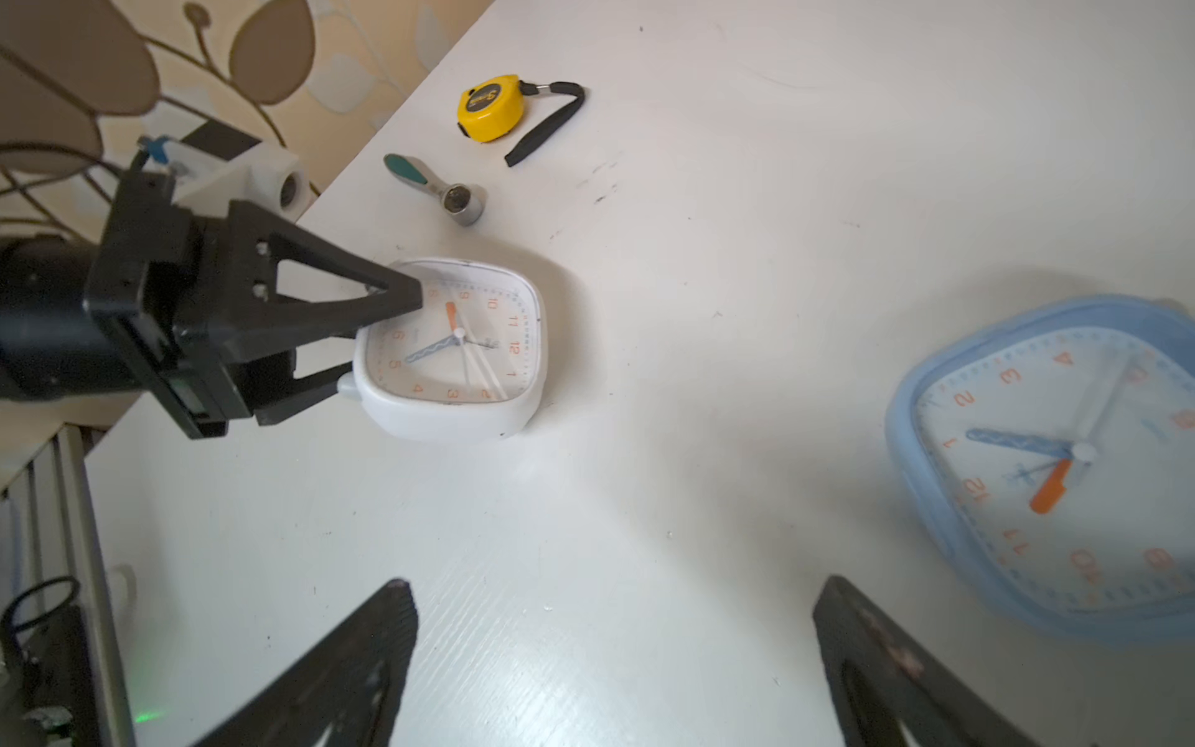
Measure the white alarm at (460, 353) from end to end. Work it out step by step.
Real span ≈ 9.3 cm
Edges: (356, 336), (546, 367)
Span in pixels = sqrt((546 - 356)^2 + (367 - 336)^2) = 193 px
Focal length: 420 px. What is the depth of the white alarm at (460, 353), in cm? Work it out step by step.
Depth = focal length * real span / span in pixels = 420 * 9.3 / 193 = 20.2 cm
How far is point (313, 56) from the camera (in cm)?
44.5
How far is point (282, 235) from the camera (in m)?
0.190
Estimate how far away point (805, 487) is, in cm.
18.5
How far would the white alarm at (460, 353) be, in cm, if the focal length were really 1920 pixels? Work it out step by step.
Depth = focal length * real span / span in pixels = 1920 * 9.3 / 193 = 92.5 cm
